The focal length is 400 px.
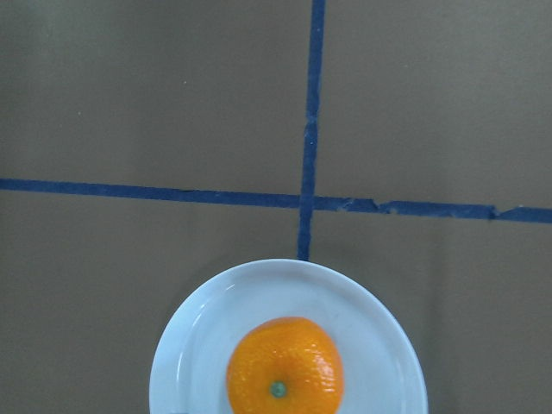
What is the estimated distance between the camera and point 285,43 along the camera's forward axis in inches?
12.10

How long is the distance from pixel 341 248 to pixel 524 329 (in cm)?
12.8

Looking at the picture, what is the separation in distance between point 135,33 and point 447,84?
25.1cm

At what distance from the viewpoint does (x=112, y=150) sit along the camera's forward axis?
12.90 inches

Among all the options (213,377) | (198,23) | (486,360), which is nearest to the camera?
(486,360)

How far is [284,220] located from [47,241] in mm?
201

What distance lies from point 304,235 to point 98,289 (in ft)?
0.561

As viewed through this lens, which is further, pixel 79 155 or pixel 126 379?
pixel 79 155

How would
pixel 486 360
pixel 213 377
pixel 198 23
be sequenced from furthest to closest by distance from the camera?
1. pixel 198 23
2. pixel 213 377
3. pixel 486 360

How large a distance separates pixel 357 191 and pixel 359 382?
13.2cm

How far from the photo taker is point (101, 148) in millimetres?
330

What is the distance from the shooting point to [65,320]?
0.323m

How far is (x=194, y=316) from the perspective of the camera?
0.290 metres

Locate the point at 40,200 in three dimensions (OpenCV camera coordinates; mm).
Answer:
(-200, -4, 337)

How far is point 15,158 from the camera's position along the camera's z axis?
345mm

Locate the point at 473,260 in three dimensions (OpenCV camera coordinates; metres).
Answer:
(0.132, 0.037, 0.269)

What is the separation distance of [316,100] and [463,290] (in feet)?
0.554

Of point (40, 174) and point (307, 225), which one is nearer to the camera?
point (307, 225)

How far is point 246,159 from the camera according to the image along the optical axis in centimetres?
30.5

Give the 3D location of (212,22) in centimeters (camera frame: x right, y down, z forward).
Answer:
(-5.2, -14.7, 32.1)

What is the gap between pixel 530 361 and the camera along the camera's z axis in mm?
257

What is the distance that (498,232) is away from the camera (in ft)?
0.877

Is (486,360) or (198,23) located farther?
(198,23)
